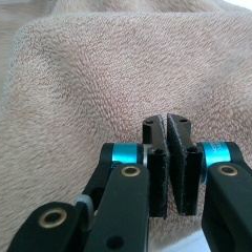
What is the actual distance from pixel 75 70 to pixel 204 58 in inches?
4.60

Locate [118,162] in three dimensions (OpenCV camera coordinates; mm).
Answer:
(-3, 15, 93)

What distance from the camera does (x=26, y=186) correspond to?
15.1 centimetres

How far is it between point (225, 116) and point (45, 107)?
0.140 metres

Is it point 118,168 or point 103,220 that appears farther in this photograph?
point 118,168

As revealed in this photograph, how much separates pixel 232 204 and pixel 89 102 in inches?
5.67

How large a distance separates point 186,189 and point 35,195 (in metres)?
0.099

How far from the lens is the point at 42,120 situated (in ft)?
0.598

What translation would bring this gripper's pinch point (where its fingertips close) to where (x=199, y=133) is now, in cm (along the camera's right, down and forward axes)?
(3.7, -0.1, 5.2)

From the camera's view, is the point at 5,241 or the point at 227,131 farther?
the point at 227,131

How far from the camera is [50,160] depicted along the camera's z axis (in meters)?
0.166

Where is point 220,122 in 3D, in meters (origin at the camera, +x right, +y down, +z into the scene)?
(0.070, -0.003, 0.164)

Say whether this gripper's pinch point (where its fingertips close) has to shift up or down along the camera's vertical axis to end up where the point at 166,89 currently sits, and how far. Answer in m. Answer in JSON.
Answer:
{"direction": "up", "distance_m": 0.037}

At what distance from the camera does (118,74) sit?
19.7 centimetres

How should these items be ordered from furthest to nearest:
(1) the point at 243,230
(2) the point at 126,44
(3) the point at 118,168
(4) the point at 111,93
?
1. (2) the point at 126,44
2. (4) the point at 111,93
3. (3) the point at 118,168
4. (1) the point at 243,230

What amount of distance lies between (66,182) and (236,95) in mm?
140

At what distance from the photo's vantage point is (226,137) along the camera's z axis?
0.157 metres

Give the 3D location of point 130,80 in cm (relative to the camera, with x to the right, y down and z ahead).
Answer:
(0.4, -3.9, 19.6)

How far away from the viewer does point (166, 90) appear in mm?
193

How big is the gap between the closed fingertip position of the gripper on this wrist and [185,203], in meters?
0.033

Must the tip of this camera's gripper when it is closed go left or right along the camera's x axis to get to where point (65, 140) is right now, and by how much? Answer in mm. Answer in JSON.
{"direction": "left", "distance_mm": 61}

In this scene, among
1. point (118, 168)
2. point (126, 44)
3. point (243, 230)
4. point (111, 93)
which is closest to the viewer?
point (243, 230)

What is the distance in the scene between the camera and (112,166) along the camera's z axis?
92 millimetres

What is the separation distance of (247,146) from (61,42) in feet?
0.568

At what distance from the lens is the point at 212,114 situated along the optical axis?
6.68 inches

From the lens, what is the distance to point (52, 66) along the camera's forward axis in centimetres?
20.2

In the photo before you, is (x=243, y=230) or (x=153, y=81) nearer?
(x=243, y=230)
